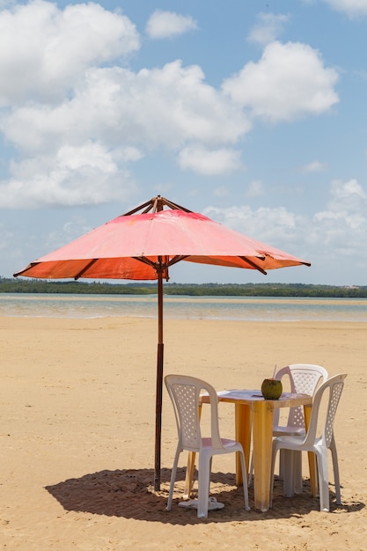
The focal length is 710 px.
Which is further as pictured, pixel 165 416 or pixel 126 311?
pixel 126 311

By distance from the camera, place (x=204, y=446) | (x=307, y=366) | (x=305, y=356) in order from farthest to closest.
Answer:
(x=305, y=356) → (x=307, y=366) → (x=204, y=446)

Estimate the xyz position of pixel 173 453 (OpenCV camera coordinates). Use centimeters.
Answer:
(-11, 203, 812)

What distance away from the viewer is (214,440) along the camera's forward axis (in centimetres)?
594

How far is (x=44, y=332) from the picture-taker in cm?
2564

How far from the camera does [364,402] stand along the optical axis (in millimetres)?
11438

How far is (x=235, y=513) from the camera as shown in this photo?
6027 mm

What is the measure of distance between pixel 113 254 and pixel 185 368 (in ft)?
34.5

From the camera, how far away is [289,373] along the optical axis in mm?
7191

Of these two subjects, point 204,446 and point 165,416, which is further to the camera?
point 165,416

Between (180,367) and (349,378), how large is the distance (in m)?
3.80

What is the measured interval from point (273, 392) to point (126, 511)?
1.60 meters

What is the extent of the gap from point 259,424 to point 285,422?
4.12 meters

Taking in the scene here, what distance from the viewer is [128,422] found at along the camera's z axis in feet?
31.8

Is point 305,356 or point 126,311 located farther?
point 126,311

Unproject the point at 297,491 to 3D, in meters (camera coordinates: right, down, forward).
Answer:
(1.07, 2.04, 6.73)

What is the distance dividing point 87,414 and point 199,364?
6.42 meters

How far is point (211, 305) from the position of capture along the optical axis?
215 feet

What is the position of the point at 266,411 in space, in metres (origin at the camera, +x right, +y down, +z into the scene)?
(0.70, 1.15, 6.02)

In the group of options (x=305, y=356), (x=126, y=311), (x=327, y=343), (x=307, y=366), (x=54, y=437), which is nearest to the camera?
(x=307, y=366)

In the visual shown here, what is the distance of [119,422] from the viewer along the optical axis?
9.73 metres

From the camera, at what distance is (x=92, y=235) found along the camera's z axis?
249 inches

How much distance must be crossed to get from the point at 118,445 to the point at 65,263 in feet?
8.53
